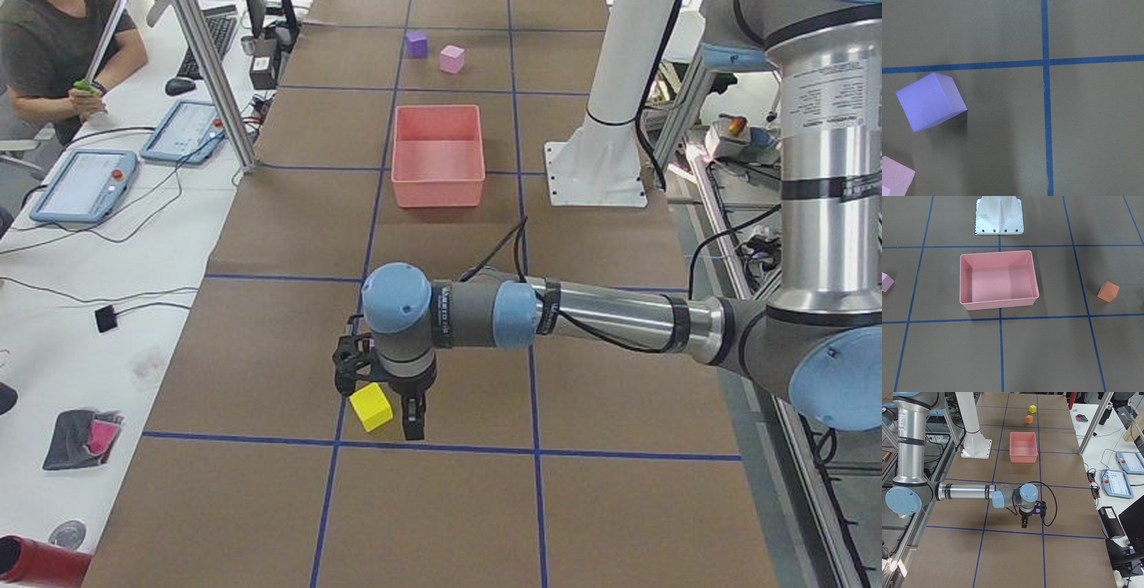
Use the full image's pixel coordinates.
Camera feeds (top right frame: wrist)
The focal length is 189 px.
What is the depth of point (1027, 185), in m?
0.314
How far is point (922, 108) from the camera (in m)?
0.258
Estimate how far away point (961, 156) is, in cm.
31.8
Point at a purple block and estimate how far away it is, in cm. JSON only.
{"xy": [930, 101], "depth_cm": 25.7}
